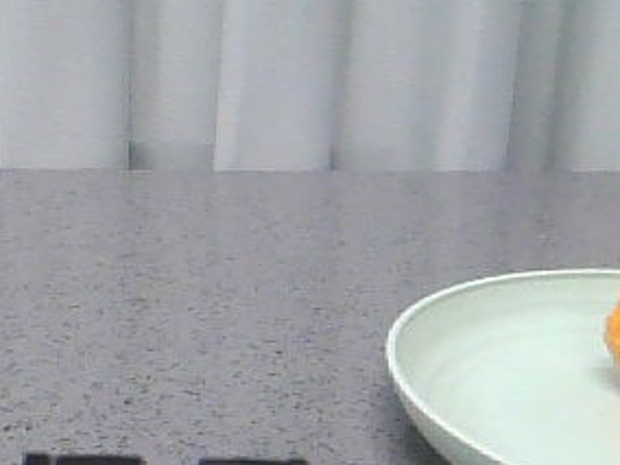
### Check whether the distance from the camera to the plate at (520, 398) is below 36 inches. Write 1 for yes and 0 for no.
1

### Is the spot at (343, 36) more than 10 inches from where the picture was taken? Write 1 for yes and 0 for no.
1

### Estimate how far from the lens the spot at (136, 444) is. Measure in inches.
Approx. 13.4 inches

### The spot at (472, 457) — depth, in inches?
Approx. 11.6 inches

